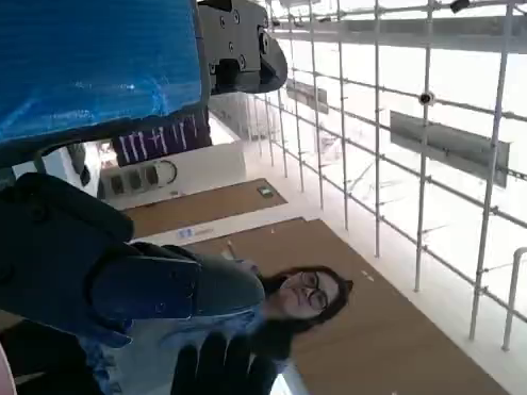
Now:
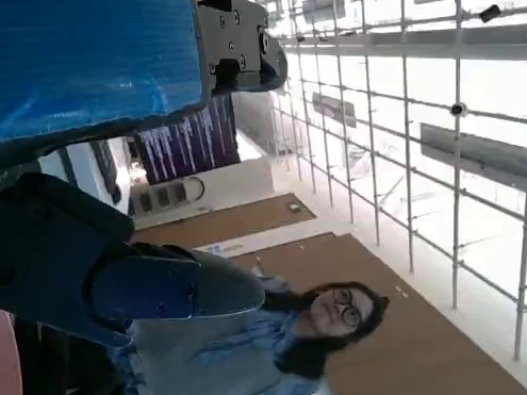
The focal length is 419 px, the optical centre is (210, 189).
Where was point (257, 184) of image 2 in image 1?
[229, 169]
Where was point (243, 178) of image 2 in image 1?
[215, 162]
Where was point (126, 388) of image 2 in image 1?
[95, 370]
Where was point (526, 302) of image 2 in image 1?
[482, 285]
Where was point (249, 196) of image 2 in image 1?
[221, 180]
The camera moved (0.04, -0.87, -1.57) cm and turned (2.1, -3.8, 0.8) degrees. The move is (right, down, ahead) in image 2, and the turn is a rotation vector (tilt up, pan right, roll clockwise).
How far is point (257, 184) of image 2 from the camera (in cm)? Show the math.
Same point in image 1: (229, 169)
Lens distortion: small
With the camera's turn undone = (229, 169) rotated by (-2.1, 3.8, -0.8) degrees = (257, 184)
Parallax in x = 257 - 257 = 0 px, too small to triangulate
Depth ~ 497.4 cm
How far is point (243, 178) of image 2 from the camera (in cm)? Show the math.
Same point in image 1: (215, 162)
Lens distortion: small
With the camera's turn undone = (215, 162) rotated by (-2.1, 3.8, -0.8) degrees = (243, 177)
Parallax in y = 177 - 178 = -1 px, too small to triangulate
Depth ~ 495.8 cm
